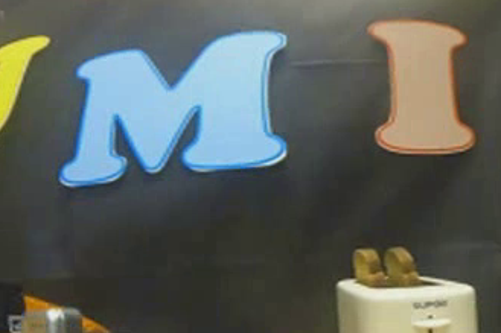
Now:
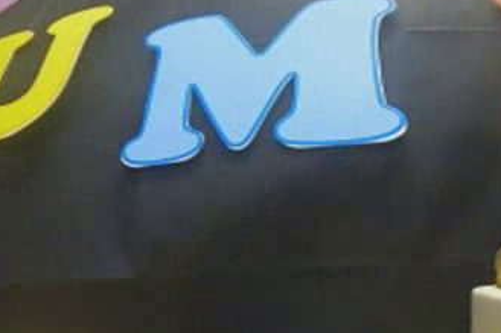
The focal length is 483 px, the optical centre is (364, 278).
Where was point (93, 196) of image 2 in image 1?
[36, 210]
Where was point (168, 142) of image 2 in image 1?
[97, 165]
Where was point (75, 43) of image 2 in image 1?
[17, 71]
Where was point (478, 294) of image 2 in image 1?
[340, 287]
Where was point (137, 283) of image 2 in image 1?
[75, 282]
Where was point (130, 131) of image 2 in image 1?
[66, 155]
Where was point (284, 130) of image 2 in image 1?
[189, 156]
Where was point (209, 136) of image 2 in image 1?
[130, 160]
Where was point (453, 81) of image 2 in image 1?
[330, 109]
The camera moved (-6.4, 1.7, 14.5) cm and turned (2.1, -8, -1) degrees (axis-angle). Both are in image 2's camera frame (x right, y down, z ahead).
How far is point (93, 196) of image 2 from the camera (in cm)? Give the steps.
Same point in image 1: (36, 210)
Lens distortion: too large to triangulate
Depth ~ 60.2 cm
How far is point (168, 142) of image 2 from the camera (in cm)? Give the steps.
Same point in image 1: (97, 165)
Lens distortion: too large to triangulate
Depth ~ 58.9 cm
